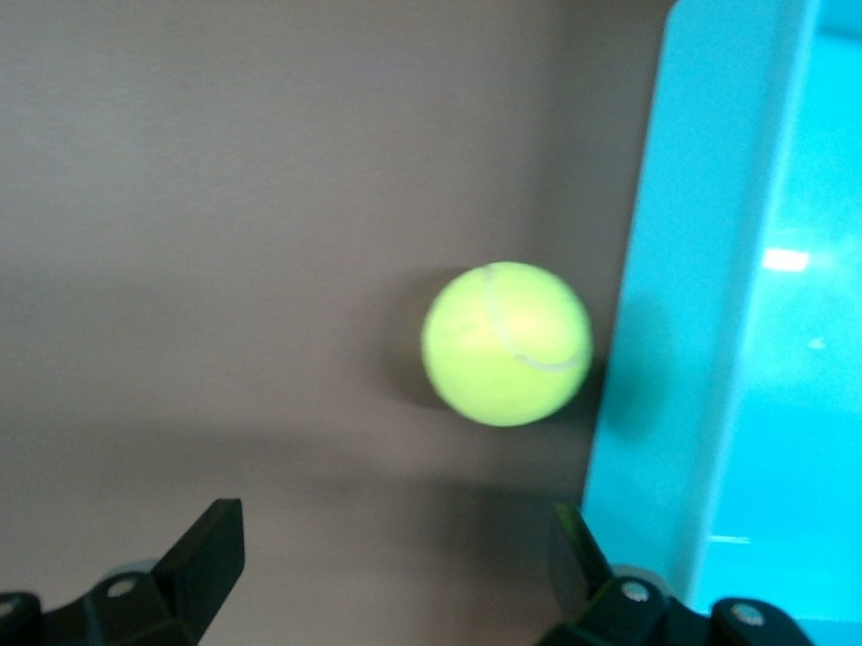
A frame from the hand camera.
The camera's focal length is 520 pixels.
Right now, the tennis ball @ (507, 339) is 7 centimeters from the gripper tips.
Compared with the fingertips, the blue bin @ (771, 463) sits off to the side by 19 centimeters to the right.
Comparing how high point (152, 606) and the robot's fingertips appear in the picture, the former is lower.
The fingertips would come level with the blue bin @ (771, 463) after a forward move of 10 centimeters.
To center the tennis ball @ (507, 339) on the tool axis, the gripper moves 4 centimeters to the right and 5 centimeters up.
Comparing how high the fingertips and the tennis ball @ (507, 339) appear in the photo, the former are lower.
